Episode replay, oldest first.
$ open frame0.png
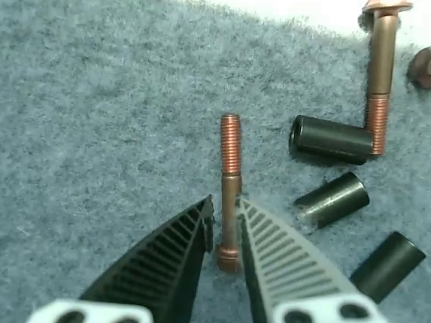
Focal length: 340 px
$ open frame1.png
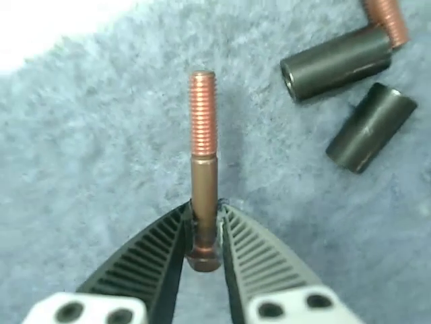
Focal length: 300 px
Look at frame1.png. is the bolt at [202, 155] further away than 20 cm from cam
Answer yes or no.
no

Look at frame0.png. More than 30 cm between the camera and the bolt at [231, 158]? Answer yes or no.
no

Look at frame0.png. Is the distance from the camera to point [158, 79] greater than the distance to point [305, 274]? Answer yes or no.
yes

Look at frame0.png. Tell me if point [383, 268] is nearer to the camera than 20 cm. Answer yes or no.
yes

